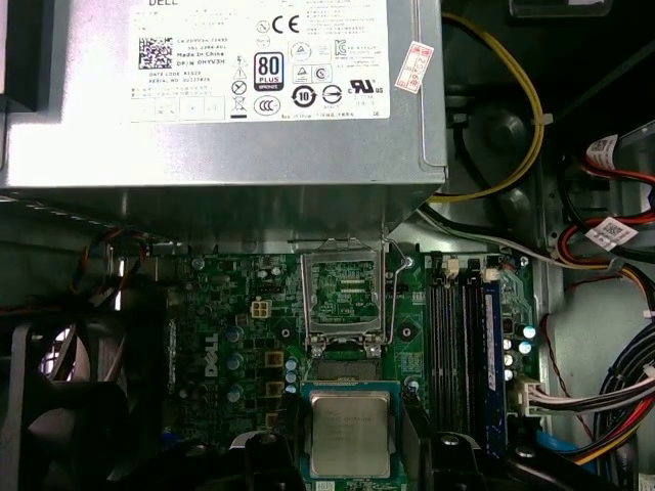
The cpu at (348,434) appears at a camera distance of 14.9 centimeters.
The estimated depth of the open socket at (346,296) from the camera is 25.4 centimeters.
The nearer to the camera, of the spot at (600,253) and the spot at (75,223), is the spot at (75,223).
The distance between the lens and the spot at (569,211) is 19.8 centimeters.
The distance from the camera to the spot at (32,219) is 15.6 centimeters.
